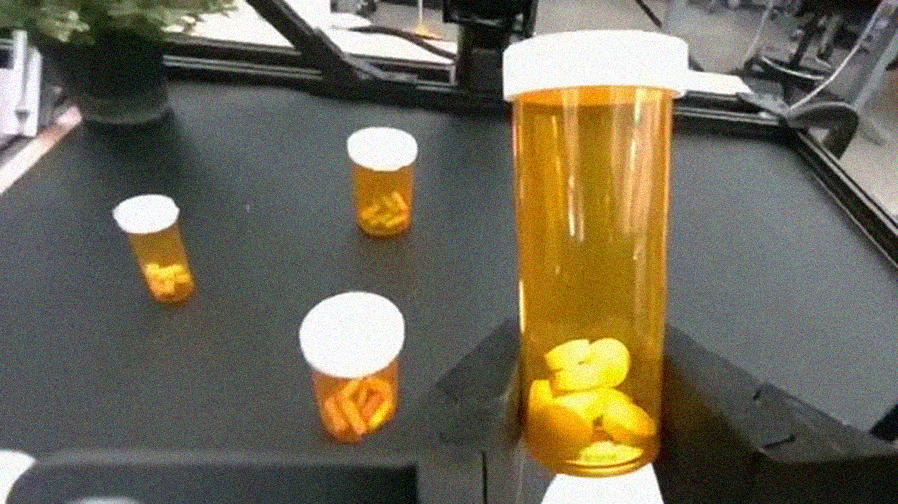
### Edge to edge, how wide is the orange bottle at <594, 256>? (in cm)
2.3cm.

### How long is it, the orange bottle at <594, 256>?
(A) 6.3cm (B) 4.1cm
(A) 6.3cm

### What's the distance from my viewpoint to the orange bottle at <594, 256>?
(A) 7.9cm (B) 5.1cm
(A) 7.9cm

